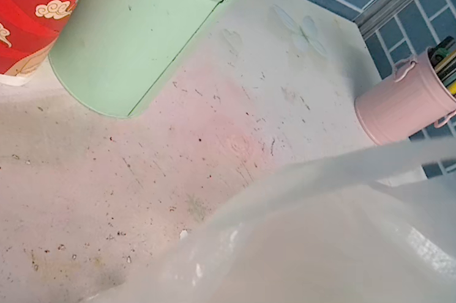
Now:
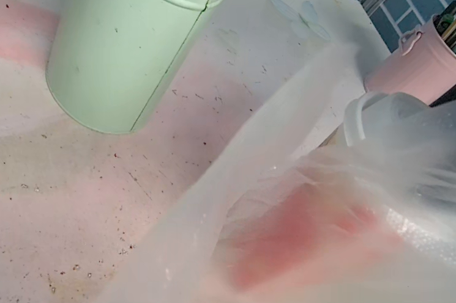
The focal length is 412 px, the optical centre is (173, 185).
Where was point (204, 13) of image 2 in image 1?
[221, 5]
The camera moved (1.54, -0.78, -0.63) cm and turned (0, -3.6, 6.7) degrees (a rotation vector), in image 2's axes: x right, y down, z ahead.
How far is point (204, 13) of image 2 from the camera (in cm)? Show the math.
Match in image 1: (221, 5)
Lens distortion: small, but non-square pixels can throw off triangulation
Estimated depth ≈ 28.7 cm
